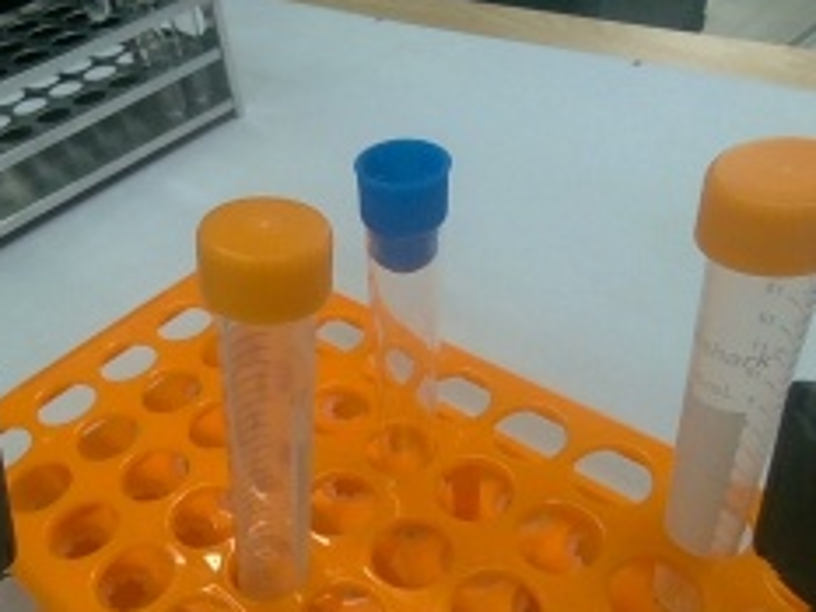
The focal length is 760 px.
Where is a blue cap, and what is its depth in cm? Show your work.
Pixel: (404, 166)
Edges: (402, 141), (402, 271)
Span in pixels = 271 - 141 = 130 px
Real span ≈ 2.2 cm
Distance = focal length * real span / span in pixels = 760 * 2.2 / 130 = 12.9 cm
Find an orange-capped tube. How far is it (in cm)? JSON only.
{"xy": [786, 194], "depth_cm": 10.2}
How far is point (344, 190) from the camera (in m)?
0.379
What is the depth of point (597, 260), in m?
0.310
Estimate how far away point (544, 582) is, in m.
0.157
